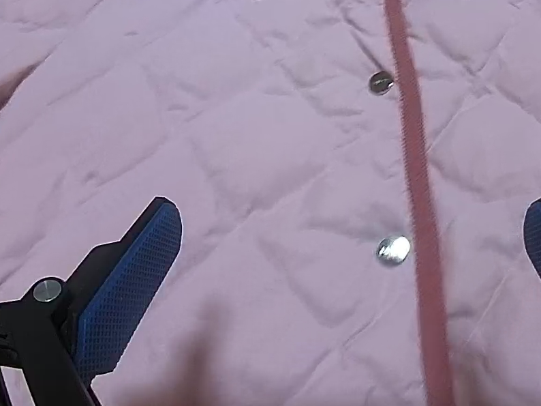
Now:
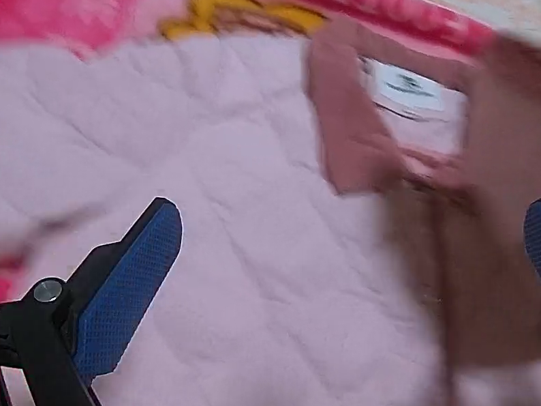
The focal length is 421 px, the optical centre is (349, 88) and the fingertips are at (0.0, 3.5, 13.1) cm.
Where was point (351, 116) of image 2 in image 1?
out of view
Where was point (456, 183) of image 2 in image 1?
out of view
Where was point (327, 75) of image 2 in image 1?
out of view
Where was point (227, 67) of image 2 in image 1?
out of view
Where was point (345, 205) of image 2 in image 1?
[267, 5]
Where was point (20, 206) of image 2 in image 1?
out of view
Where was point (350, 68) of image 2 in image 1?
out of view
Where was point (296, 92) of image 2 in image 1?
out of view
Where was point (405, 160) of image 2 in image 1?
out of view
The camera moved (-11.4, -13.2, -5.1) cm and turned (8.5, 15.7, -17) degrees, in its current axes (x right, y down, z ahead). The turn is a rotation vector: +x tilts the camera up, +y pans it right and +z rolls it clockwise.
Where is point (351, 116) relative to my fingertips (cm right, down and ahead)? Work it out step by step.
Match in image 1: out of view, so can't triangulate
Estimated depth ≈ 35.6 cm
Right of the camera = (x - centre x) × depth / focal length = (351 - 349) × 35.6 / 421 = 0.2 cm
Down from the camera = (y - centre y) × depth / focal length = (116 - 88) × 35.6 / 421 = 2.4 cm
From the fingertips = (right, down, depth) - fingertips = (0.2, 2.4, 35.6) - (0.0, 3.5, 13.1) = (0.2, -1.1, 22.5) cm
If I closed now, would that point be between the fingertips? no
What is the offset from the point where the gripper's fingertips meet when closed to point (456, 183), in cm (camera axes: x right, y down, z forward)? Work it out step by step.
Match in image 1: out of view, so can't triangulate
Estimated depth ≈ 37.3 cm
Right of the camera ≈ 9.9 cm
Down from the camera ≈ 8.7 cm
From the fingertips = (right, down, depth) - fingertips = (9.9, 8.7, 37.3) - (0.0, 3.5, 13.1) = (9.9, 5.2, 24.2) cm
If I closed now, would that point be between the fingertips? no
